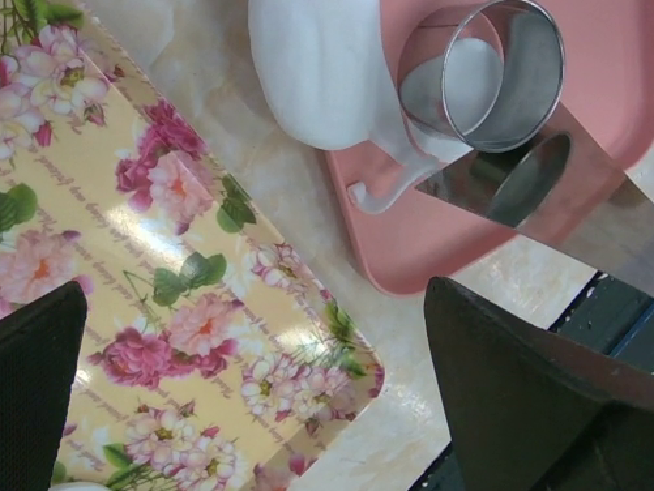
<question>I'd like to know which is nearer the camera: the point at (535,287) or the point at (0,306).
A) the point at (0,306)
B) the point at (535,287)</question>
<answer>A</answer>
<question>What's the camera depth reading for the point at (377,427)?
A) 8.0cm
B) 16.9cm
C) 35.4cm
D) 3.8cm</question>
<answer>C</answer>
<question>The point at (171,39) vs the point at (346,414), which is nearer the lens?
A) the point at (346,414)
B) the point at (171,39)</question>
<answer>B</answer>
